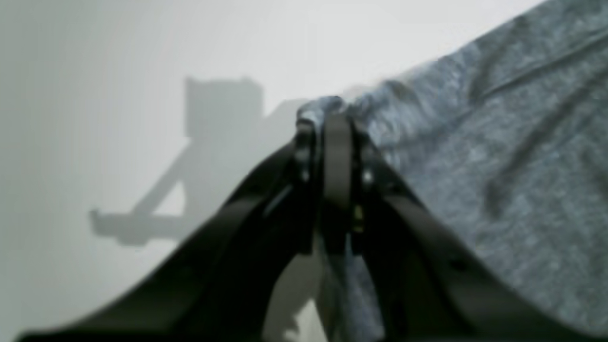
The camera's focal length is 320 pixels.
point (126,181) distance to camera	0.190 metres
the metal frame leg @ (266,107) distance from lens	no metal frame leg in this image
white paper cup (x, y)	no white paper cup in view
